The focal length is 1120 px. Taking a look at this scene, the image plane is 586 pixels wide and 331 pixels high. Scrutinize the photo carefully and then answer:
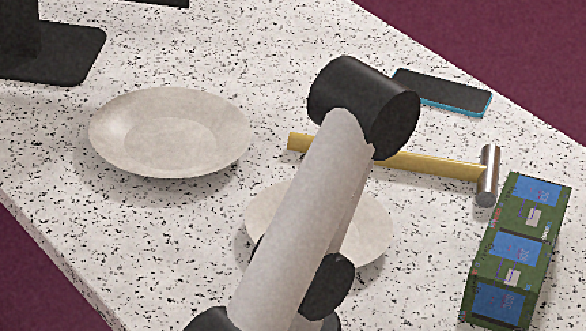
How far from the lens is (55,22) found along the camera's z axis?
5.725 feet

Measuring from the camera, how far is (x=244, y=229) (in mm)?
1383

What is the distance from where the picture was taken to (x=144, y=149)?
4.915ft

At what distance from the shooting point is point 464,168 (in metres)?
1.485

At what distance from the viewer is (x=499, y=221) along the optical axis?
1.318 metres

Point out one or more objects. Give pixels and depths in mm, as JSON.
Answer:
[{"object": "hammer", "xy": [435, 166], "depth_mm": 1489}, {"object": "plate", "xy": [170, 132], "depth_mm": 1534}, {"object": "phone", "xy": [445, 93], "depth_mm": 1662}]

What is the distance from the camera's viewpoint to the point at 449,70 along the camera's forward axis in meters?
1.733

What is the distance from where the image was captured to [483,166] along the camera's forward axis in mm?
1487

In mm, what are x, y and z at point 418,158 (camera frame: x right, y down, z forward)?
(165, -9, 1493)

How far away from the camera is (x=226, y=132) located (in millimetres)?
1534
